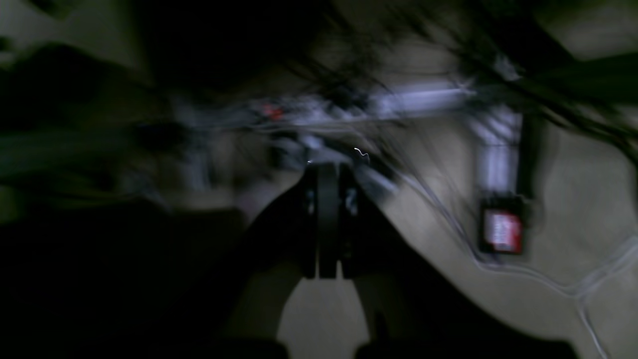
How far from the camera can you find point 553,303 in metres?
0.257

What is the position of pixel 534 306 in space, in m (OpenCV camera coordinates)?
(0.206, 0.122, 0.263)

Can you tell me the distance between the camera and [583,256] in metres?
0.242

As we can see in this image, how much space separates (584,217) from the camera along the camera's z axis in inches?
9.26

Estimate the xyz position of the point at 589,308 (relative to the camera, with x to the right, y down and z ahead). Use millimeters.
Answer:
(250, 119, 250)

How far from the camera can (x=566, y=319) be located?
0.841 ft

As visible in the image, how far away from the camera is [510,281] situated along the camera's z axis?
0.264 meters

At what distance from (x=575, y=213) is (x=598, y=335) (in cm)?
12.6

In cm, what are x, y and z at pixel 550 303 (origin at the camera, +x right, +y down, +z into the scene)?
(21.8, 11.7, 25.8)

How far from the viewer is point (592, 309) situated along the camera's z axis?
249 millimetres

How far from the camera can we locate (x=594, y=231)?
0.773 feet

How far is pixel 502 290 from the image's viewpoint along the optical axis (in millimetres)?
268

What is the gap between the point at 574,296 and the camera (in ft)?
0.824
